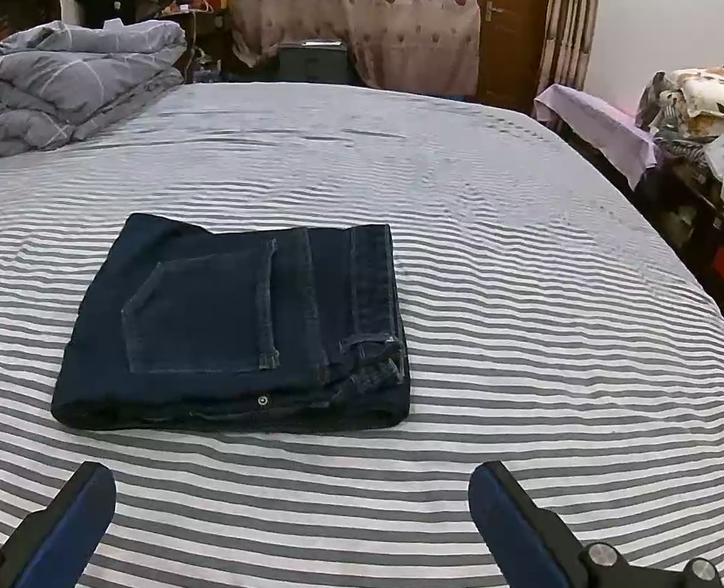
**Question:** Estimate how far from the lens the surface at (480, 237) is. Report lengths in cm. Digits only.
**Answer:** 59.3

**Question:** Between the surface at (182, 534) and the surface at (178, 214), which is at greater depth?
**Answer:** surface at (178, 214)

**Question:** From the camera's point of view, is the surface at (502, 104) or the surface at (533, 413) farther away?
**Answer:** surface at (502, 104)

